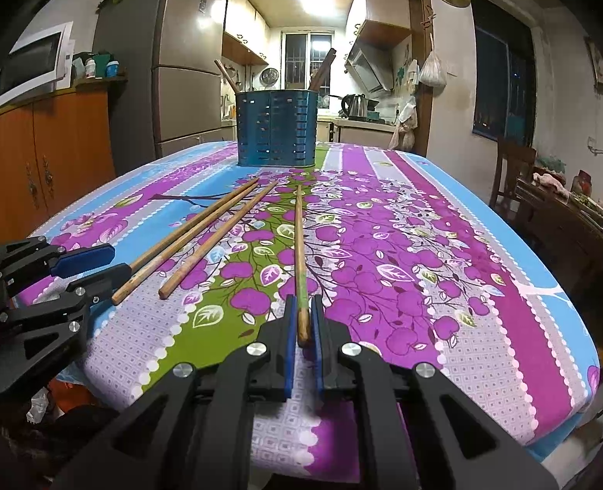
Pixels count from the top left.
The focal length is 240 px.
1. How much distance separates the camera from the worktop @ (477, 301)? [m] A rough figure will do.
~0.13 m
2. Which sits closer to the camera, the blue holder @ (275, 127) or the spot at (107, 294), in this frame?
the spot at (107, 294)
3. Please tell me the depth of the spot at (136, 260) as seen from the camera. [m] A rough figure will do.
~0.16 m
